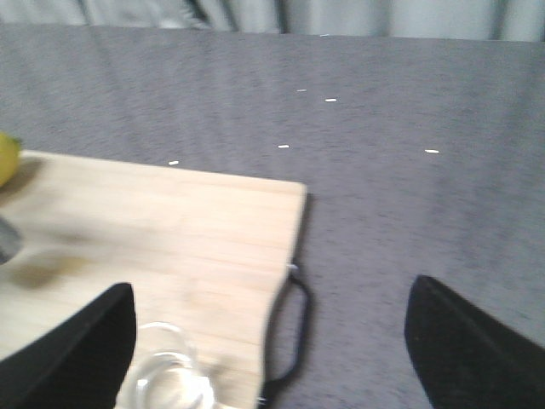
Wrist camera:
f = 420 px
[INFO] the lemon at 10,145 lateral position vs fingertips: left: 24.2 centimeters
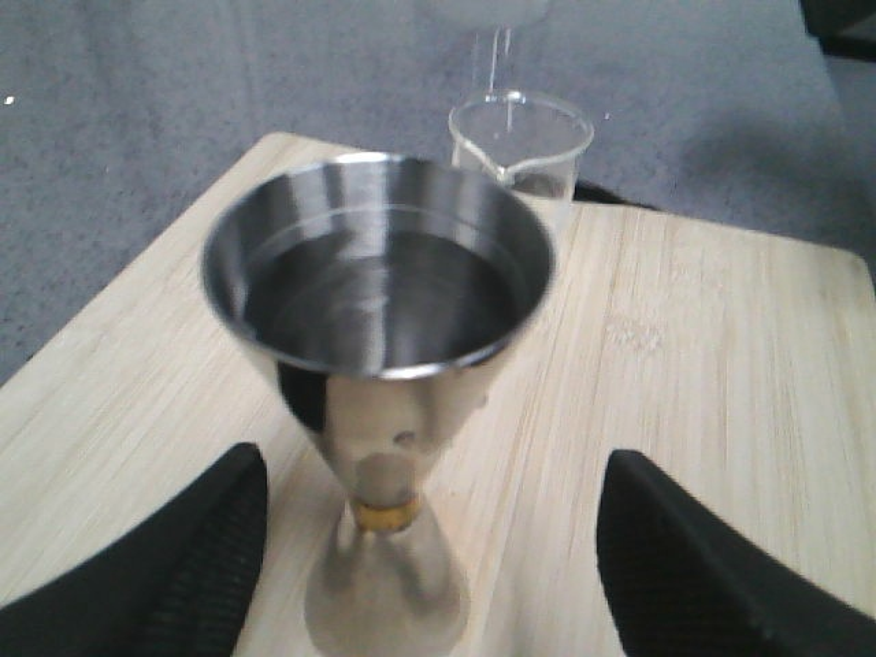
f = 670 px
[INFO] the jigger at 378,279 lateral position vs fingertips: left: 1.0 centimeters
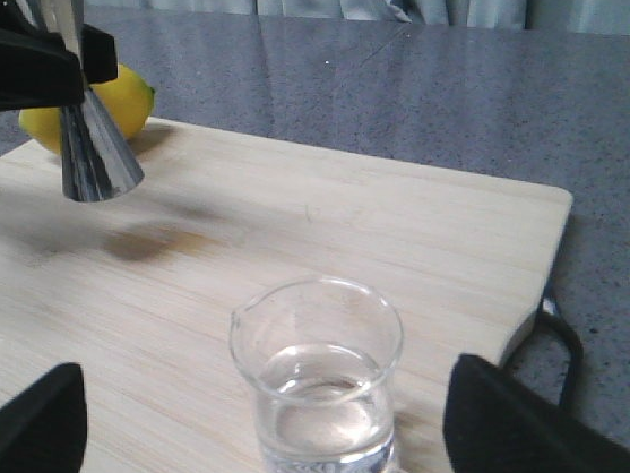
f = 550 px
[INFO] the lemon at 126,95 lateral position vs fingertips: left: 9.4 centimeters
